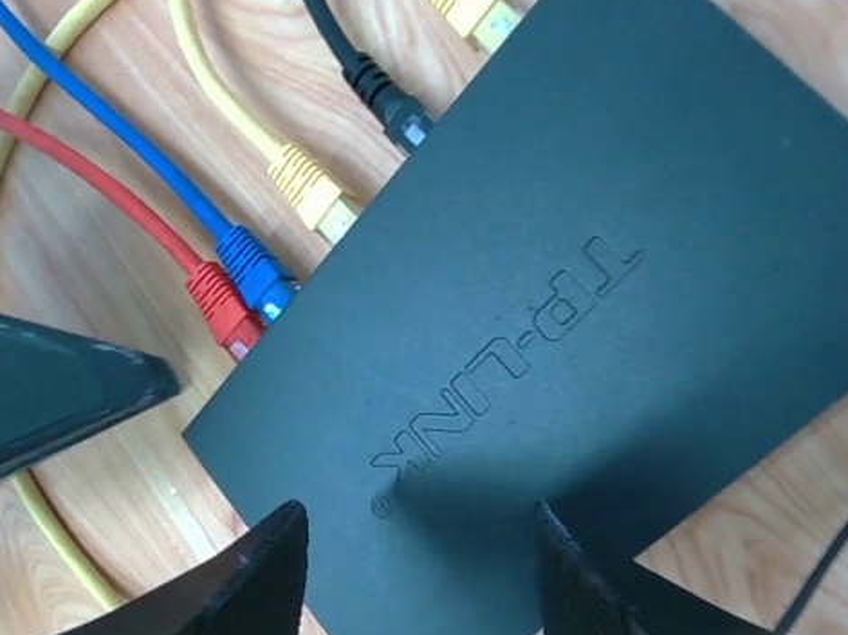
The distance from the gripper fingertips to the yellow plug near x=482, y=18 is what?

about 11.2 centimeters

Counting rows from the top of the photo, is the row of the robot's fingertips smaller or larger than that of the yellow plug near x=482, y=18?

larger

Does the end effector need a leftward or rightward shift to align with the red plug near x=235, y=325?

left

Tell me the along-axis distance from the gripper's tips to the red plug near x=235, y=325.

about 6.1 centimeters

